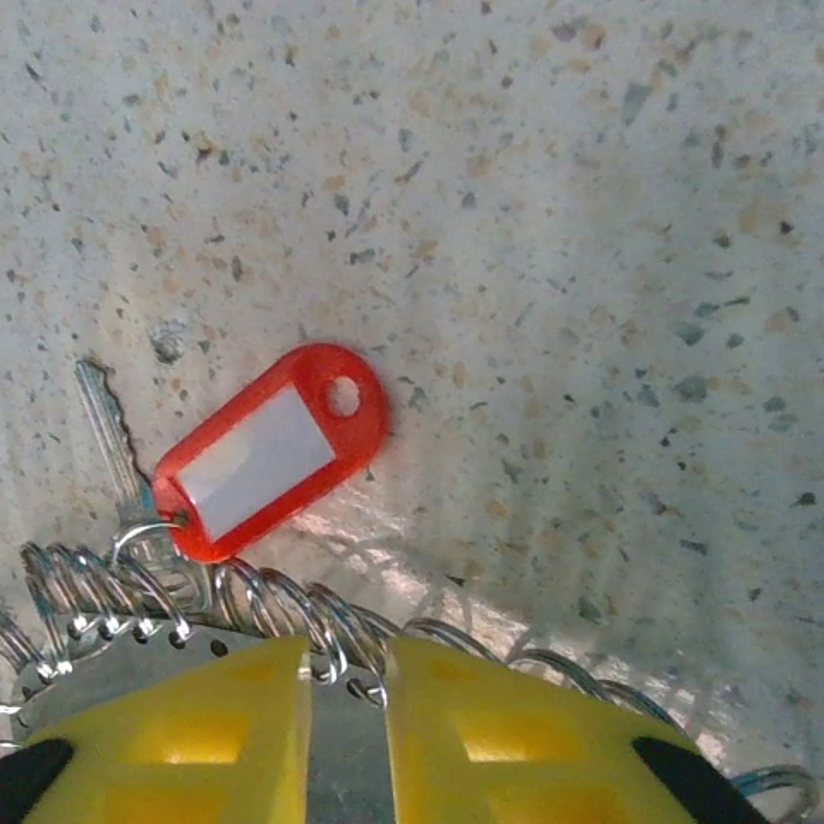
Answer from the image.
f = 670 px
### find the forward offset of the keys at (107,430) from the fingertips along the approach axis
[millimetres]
around 48 millimetres

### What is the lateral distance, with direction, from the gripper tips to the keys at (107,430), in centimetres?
5 centimetres left

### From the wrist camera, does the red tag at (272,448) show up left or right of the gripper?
left

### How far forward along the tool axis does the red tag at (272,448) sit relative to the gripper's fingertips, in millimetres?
around 31 millimetres

